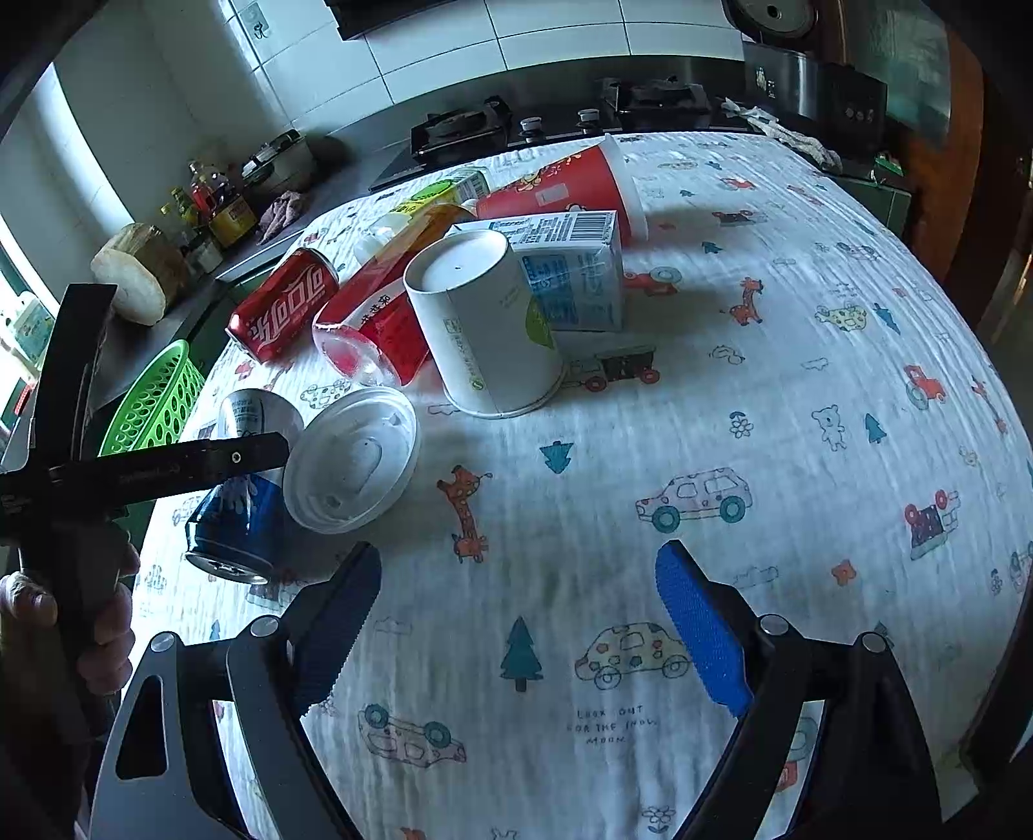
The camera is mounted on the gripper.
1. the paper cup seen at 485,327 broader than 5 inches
no
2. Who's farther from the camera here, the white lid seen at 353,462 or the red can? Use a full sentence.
Of the two, the white lid seen at 353,462 and the red can, the farther is the red can.
